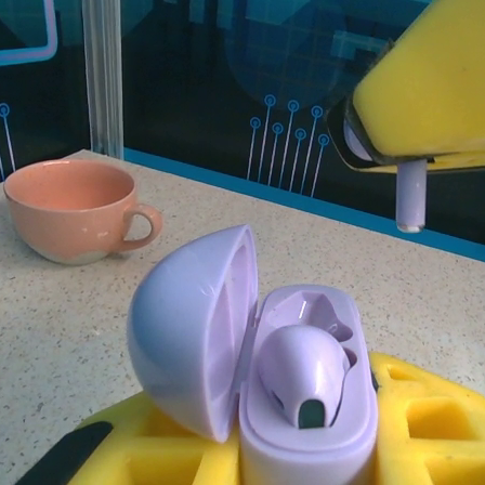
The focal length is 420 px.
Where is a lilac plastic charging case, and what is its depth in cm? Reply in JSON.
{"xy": [307, 457], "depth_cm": 5.2}
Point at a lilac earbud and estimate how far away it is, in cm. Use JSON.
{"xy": [410, 198], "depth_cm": 9.0}
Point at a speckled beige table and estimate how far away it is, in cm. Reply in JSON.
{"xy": [52, 333], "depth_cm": 34.6}
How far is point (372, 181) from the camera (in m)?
0.644
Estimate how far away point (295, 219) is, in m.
0.593
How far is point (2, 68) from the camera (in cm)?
51.3
